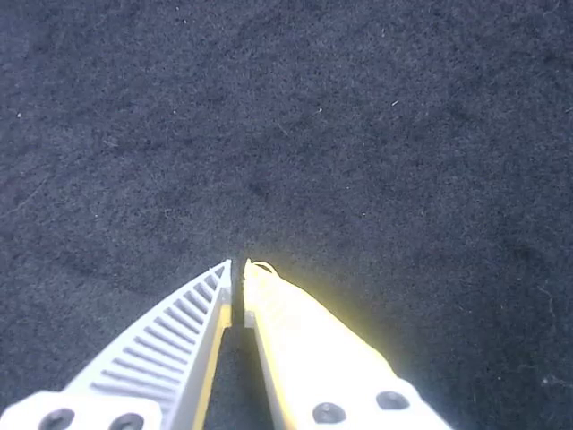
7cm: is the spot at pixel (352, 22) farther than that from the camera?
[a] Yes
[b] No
[a]

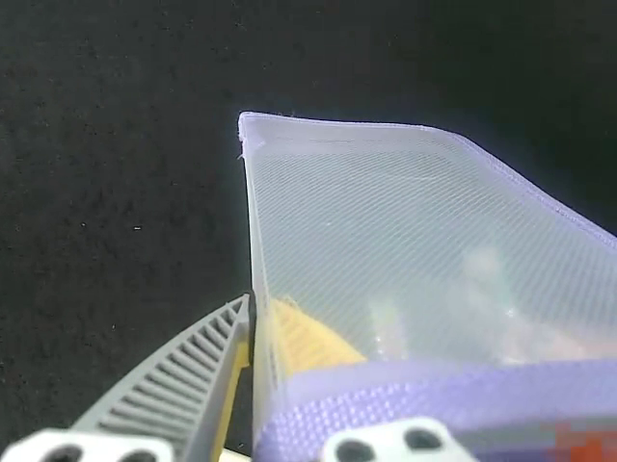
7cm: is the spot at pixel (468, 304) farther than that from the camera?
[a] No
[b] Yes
[b]

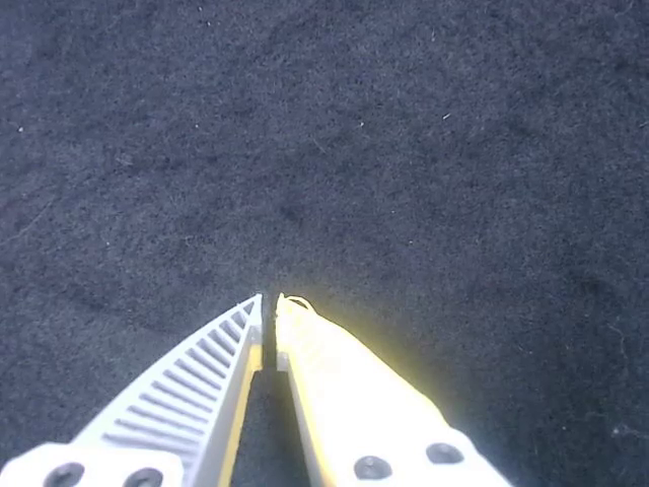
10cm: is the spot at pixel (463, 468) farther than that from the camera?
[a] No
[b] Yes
[a]

